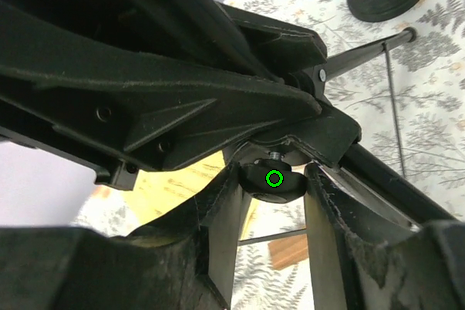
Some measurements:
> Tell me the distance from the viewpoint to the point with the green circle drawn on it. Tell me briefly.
It's roughly 131 mm from the lens.
